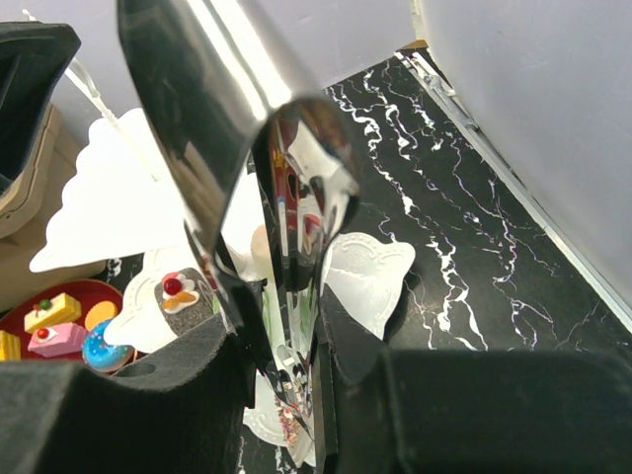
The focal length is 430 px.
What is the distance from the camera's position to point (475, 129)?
57.8 centimetres

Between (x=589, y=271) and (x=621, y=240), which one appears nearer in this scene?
(x=621, y=240)

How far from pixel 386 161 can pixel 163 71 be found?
0.536 metres

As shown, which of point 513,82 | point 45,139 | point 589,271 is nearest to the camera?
point 589,271

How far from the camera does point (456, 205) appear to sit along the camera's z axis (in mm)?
515

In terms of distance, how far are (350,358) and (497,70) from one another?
49.2 cm

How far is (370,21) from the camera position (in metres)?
0.682

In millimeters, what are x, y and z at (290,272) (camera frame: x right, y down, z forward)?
(-6, 8, 93)

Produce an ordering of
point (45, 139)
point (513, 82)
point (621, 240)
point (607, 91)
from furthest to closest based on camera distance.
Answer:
1. point (45, 139)
2. point (513, 82)
3. point (621, 240)
4. point (607, 91)

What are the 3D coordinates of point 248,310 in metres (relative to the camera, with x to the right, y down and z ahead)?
(-0.015, 0.017, 0.096)

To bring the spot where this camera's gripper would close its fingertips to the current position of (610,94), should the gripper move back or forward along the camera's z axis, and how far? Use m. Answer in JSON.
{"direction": "forward", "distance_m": 0.164}

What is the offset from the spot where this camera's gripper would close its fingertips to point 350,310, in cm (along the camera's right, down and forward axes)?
(4.9, 6.2, 32.5)

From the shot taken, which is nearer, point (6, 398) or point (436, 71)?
point (6, 398)

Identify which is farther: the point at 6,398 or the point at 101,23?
the point at 101,23

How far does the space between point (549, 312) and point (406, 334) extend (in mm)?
138

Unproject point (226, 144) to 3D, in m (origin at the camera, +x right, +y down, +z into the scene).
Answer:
(-0.015, -0.015, 0.070)

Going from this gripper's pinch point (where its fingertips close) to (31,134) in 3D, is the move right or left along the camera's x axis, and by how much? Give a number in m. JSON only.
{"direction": "left", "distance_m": 0.118}

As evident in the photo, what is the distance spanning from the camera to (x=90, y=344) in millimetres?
519

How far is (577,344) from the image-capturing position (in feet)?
1.287

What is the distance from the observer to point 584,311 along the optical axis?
1.333ft

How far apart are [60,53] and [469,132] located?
0.505 metres

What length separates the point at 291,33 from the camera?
663 millimetres

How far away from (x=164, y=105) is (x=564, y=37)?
36.7cm

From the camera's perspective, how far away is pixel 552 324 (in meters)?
0.408

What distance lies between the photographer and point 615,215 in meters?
0.376

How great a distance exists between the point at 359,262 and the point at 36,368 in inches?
18.77

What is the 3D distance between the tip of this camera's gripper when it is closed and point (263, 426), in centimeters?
29.5
